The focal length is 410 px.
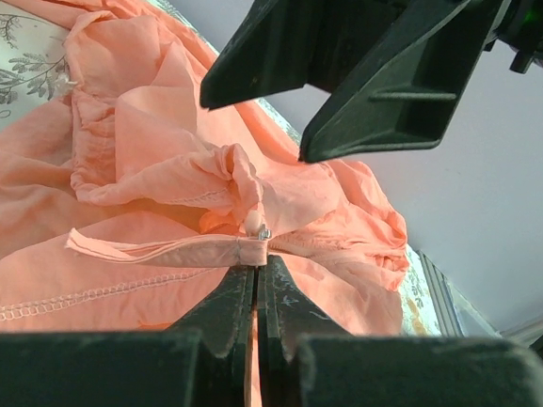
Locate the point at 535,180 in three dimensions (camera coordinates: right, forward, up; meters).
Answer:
(0.443, 0.677, 0.039)

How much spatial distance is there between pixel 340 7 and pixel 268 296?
6.38 inches

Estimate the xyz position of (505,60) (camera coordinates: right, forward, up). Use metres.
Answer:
(0.343, 0.595, 0.209)

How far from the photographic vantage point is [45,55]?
1.023 ft

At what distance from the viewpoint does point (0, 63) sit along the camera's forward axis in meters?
0.272

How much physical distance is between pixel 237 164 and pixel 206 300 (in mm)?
67

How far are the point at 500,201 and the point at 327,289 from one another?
49.5 centimetres

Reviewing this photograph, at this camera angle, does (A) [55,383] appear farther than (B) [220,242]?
No

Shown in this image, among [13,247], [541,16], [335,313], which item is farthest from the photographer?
[335,313]

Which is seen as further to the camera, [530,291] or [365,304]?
[530,291]

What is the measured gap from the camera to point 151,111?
0.265 meters

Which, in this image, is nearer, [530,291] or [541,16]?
[541,16]

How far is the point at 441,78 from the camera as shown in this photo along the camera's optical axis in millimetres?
175

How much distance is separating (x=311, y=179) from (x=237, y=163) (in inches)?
12.15

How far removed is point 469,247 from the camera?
0.759 m

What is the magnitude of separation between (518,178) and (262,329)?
2.409 ft

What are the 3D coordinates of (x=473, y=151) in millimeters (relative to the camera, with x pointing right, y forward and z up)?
(333, 668, 85)

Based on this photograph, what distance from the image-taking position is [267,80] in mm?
198

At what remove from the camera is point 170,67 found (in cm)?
29.4

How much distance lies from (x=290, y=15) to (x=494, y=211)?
662mm

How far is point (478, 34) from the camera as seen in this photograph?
161 millimetres

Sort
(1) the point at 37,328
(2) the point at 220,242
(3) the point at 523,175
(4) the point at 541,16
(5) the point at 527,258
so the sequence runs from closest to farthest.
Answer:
(2) the point at 220,242 → (1) the point at 37,328 → (4) the point at 541,16 → (3) the point at 523,175 → (5) the point at 527,258

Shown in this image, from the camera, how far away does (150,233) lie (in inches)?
7.72
